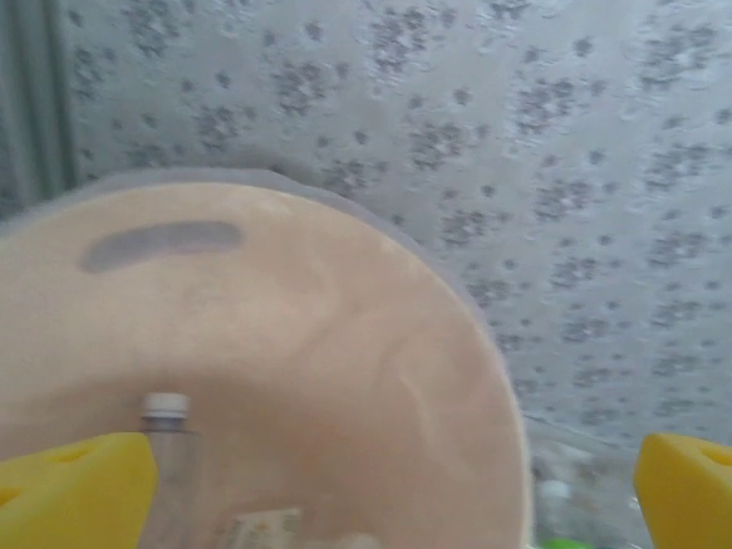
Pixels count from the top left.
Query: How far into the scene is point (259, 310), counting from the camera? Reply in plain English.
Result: Estimated at 35.2 centimetres.
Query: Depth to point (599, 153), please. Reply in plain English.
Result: It's 37.3 centimetres away.
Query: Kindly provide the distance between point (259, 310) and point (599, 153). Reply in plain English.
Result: Approximately 28.3 centimetres.
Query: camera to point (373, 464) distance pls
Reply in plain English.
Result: Approximately 36.2 centimetres.
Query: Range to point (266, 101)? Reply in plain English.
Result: I'd estimate 39.7 centimetres.
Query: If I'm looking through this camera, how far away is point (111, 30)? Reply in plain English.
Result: I'd estimate 38.0 centimetres.
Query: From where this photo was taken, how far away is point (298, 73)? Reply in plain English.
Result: 37.6 centimetres.
